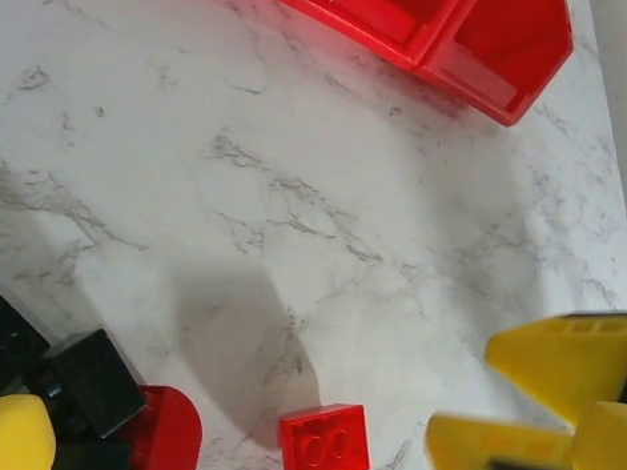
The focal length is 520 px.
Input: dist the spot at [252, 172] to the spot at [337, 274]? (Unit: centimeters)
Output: 7.4 centimeters.
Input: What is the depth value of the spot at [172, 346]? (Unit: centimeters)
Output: 22.0 centimeters.
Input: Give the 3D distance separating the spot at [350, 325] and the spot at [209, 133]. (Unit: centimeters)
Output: 12.8 centimeters.
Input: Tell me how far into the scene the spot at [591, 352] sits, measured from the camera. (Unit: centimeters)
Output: 21.4 centimeters.
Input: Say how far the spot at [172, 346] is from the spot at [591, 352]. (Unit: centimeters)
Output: 17.6 centimeters.
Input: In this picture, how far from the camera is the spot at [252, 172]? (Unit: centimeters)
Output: 26.8 centimeters.
